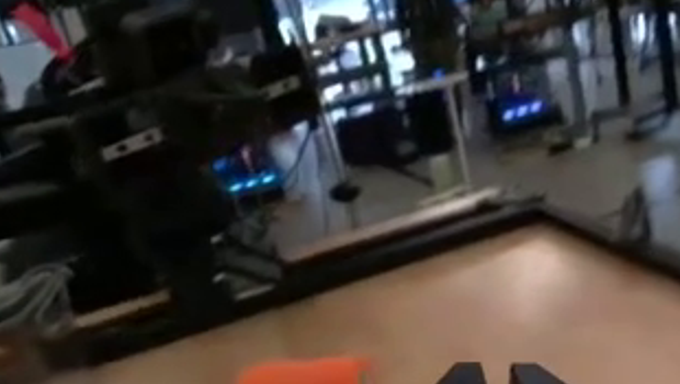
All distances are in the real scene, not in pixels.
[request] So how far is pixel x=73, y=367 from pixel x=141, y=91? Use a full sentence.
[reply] The direct distance between pixel x=73, y=367 and pixel x=141, y=91 works out to 1.0 ft.
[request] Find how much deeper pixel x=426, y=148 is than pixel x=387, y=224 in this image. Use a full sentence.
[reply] From the camera, pixel x=426, y=148 is more distant than pixel x=387, y=224 by 11.9 ft.
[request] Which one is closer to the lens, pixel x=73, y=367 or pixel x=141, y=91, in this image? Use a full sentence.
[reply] Of pixel x=73, y=367 and pixel x=141, y=91, nearest the camera position is pixel x=141, y=91.
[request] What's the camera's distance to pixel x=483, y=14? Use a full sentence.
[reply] Looking through the camera, pixel x=483, y=14 is about 16.4 ft away.
